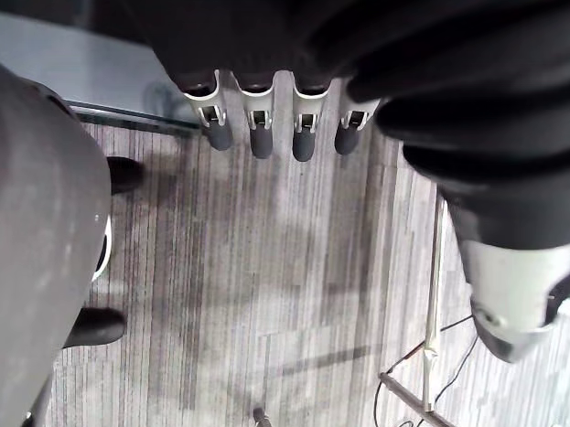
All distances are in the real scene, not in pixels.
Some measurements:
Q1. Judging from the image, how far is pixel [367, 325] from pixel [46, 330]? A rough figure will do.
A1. 0.78 m

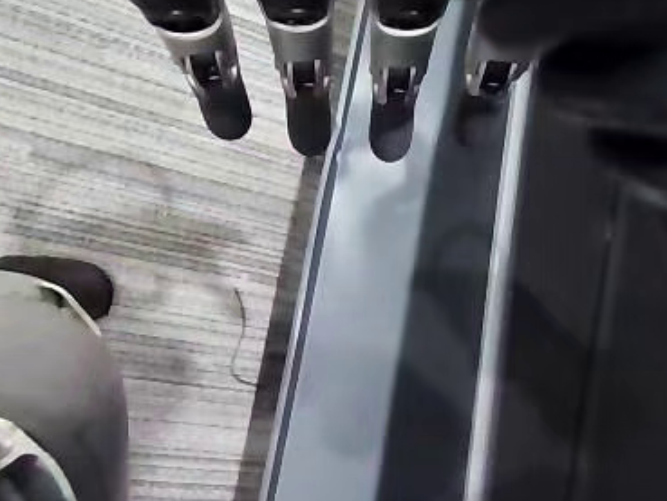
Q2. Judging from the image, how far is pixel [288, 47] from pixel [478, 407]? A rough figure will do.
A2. 0.47 m

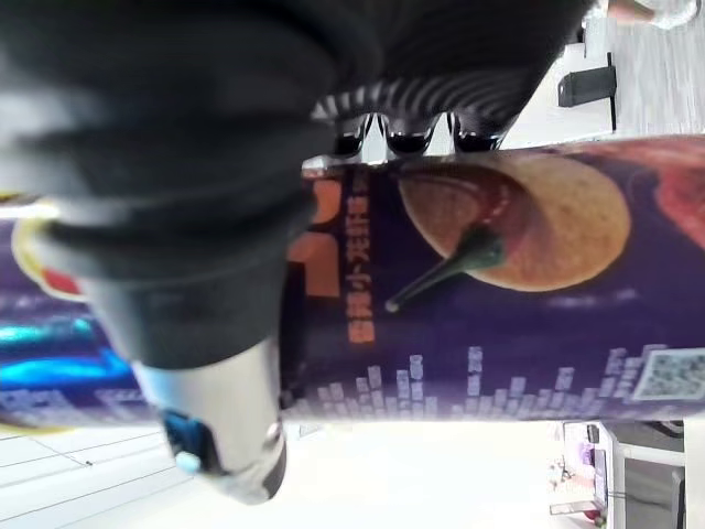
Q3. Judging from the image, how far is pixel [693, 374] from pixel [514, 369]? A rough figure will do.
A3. 0.04 m

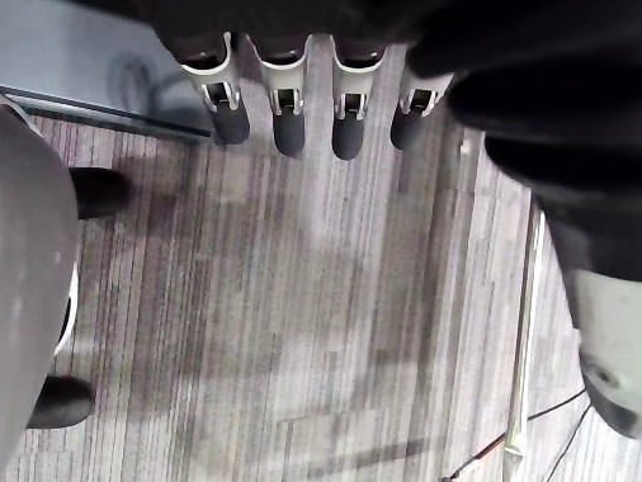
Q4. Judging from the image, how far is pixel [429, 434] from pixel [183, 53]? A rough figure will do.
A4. 0.87 m

